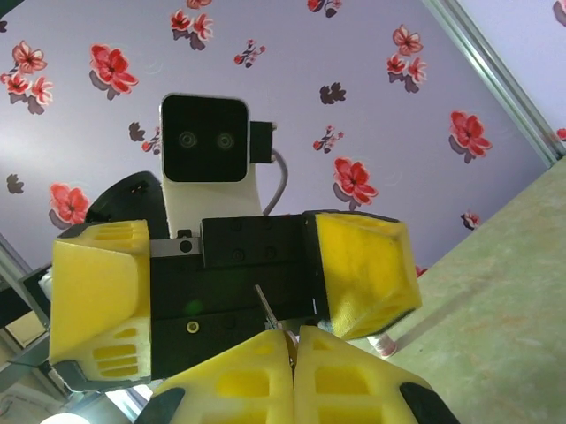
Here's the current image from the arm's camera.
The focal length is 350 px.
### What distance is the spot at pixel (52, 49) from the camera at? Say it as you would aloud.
Seventy-one centimetres.

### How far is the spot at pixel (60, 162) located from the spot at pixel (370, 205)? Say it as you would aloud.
Sixty-six centimetres.

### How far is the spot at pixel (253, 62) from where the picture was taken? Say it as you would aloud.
Seventy-three centimetres.

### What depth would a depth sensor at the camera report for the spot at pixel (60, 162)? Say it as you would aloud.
Seventy-one centimetres.

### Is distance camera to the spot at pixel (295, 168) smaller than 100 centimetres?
Yes.

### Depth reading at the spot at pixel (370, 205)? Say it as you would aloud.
Seventy-four centimetres.

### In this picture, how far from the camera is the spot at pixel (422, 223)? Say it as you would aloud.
Seventy-five centimetres.

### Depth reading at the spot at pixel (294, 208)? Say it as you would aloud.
Seventy-four centimetres.

